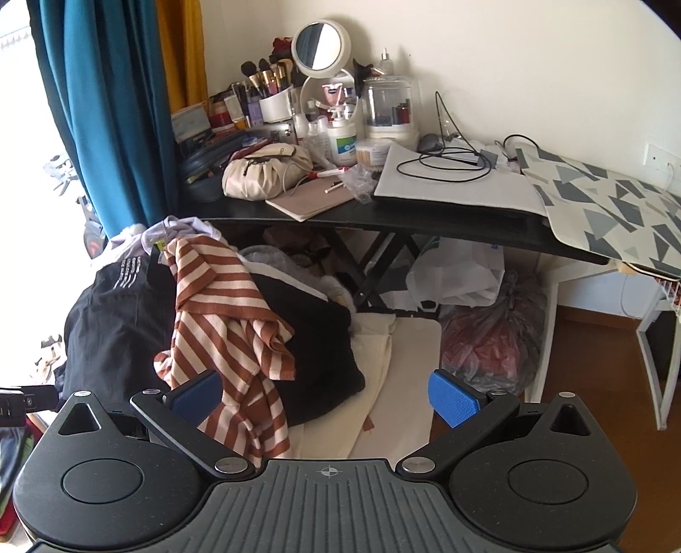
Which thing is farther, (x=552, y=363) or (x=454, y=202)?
(x=552, y=363)

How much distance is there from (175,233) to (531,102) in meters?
1.182

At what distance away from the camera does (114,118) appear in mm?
617

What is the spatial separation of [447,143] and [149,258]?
3.054ft

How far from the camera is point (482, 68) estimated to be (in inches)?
30.09

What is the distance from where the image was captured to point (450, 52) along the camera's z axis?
0.770 meters

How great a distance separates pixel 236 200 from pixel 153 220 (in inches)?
10.75

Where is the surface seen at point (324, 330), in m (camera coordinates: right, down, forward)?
(-0.001, 0.063, 0.588)

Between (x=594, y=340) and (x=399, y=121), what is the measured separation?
1.346 m

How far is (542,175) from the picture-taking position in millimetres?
700

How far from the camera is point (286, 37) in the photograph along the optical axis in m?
0.886

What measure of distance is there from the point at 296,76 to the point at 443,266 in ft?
2.671

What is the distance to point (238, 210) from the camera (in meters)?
0.826

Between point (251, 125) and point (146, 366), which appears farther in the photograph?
point (251, 125)

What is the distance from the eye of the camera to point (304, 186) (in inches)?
33.07

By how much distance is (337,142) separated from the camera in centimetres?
88.1

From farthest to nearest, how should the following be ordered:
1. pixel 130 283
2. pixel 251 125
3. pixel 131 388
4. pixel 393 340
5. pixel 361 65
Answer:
pixel 251 125
pixel 361 65
pixel 393 340
pixel 130 283
pixel 131 388

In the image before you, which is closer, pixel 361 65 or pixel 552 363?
pixel 361 65

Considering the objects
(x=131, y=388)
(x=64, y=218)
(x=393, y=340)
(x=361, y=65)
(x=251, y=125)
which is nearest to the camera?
(x=131, y=388)

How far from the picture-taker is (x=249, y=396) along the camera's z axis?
0.462 metres

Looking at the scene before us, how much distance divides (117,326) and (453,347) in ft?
3.191

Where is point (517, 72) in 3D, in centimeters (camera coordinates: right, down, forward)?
(64.3, -74.9, 72.0)

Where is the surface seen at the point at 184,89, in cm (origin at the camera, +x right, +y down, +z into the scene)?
(-48.5, -71.0, 84.8)
